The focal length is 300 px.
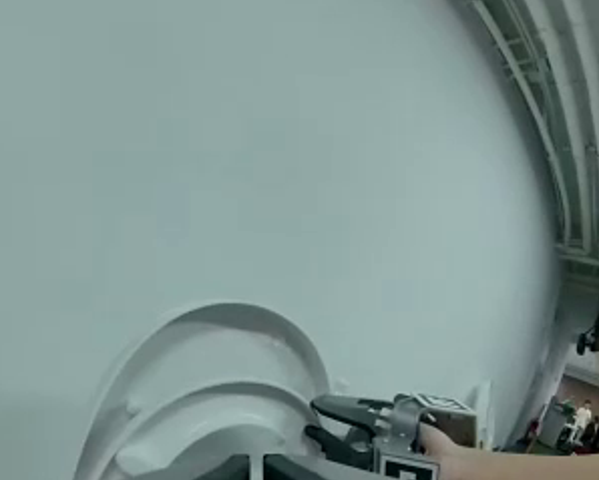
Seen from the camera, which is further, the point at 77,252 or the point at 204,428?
the point at 77,252

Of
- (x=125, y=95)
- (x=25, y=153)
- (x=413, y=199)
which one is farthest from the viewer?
(x=413, y=199)

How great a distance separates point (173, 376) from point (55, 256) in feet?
1.00

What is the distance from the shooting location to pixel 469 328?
50.20 inches

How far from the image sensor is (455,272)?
1147 mm

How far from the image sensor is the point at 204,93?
0.56 meters

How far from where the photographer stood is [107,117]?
45.8 cm

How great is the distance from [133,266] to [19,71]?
0.40 m

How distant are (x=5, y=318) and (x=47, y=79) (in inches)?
16.19

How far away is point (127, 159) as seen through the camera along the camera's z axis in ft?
1.58

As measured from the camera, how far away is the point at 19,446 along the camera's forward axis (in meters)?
0.33

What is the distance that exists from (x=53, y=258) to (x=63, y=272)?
29mm

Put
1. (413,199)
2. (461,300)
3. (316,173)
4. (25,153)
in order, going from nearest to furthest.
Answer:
(25,153) → (316,173) → (413,199) → (461,300)

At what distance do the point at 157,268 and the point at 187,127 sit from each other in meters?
0.27

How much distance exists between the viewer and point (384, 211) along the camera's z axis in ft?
2.86

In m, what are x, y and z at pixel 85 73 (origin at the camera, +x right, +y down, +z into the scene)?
(-0.347, -0.308, 0.431)

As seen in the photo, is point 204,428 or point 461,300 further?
point 461,300

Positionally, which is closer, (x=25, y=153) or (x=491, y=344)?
(x=25, y=153)

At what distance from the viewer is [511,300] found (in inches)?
64.34

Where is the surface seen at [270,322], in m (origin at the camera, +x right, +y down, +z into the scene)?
(-0.038, 0.111, 0.399)

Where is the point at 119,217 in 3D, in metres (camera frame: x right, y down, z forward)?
(-0.305, -0.049, 0.473)

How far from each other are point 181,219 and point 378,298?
594mm

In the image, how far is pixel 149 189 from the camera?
50.5cm
